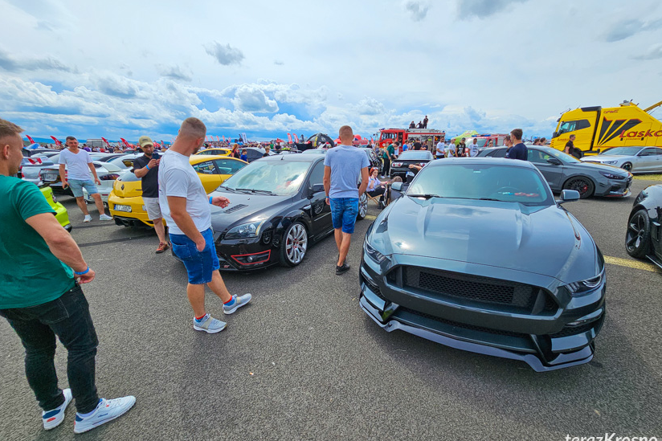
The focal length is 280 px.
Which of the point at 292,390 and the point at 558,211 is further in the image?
the point at 558,211

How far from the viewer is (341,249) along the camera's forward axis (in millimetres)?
3536

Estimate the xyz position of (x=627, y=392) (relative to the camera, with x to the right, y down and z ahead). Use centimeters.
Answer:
(192, 111, 174)

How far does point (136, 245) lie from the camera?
4.89 metres

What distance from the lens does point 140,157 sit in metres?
4.55

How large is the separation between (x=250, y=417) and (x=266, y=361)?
1.53ft

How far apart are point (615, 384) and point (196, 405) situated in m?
2.79

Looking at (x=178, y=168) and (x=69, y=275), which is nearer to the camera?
(x=69, y=275)

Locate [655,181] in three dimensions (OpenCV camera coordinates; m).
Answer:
(13.01, -1.54, 10.80)

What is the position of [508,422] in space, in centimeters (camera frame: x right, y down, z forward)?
(105, 120, 161)

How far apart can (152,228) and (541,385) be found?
658 cm

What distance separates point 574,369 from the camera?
6.47 feet

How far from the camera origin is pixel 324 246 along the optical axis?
4.55 meters

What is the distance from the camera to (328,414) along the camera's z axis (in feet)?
5.56

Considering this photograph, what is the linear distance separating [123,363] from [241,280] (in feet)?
4.65

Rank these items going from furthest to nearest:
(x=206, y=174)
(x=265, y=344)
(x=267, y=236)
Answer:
(x=206, y=174), (x=267, y=236), (x=265, y=344)

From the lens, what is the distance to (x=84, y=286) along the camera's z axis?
348cm

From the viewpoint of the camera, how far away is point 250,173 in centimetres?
471

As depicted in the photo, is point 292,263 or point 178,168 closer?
point 178,168

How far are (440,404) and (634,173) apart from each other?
1769 cm

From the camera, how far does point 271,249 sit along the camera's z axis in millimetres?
3436

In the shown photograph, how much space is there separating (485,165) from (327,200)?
229cm

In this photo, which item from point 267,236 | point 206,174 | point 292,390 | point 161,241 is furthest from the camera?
point 206,174
